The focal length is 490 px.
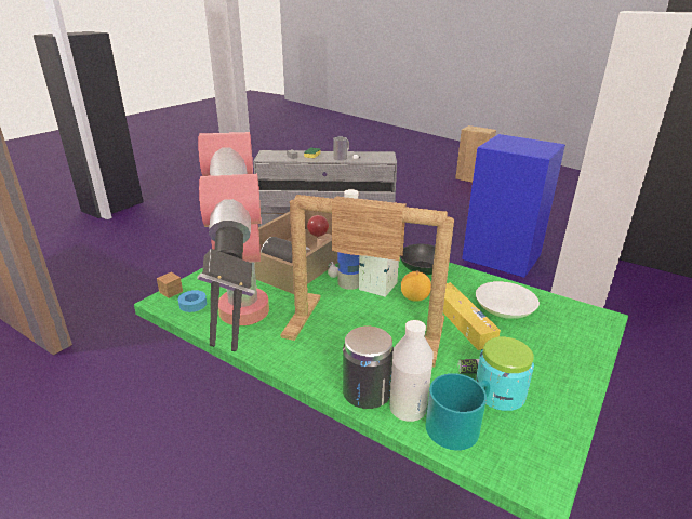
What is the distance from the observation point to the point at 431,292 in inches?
36.44

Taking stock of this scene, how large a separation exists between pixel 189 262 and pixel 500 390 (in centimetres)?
207.4

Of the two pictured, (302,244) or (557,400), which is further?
(302,244)

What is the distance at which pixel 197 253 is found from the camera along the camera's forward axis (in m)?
2.652

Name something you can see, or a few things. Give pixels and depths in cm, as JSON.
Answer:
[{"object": "bottle", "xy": [411, 373], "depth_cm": 75.5}, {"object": "jar", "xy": [367, 367], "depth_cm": 77.6}, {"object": "cube", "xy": [170, 284], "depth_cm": 110.9}]

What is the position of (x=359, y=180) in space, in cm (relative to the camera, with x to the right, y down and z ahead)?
(7.0, -41.3, 255.6)

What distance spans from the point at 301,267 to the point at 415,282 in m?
0.263

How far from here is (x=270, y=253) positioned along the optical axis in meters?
1.191

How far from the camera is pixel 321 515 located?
1.338 meters

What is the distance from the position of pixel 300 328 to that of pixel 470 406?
0.375 m

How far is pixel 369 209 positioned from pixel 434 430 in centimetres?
38.4

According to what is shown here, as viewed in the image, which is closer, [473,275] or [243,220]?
[243,220]

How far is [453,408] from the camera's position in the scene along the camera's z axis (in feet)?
2.696

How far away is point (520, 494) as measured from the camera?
27.09 inches

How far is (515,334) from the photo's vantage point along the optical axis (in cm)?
100.8

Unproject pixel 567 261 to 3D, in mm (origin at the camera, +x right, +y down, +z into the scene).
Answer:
(913, 7, 2029)

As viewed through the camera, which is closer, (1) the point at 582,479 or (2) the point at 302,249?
(2) the point at 302,249

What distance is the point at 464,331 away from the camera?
0.999 metres
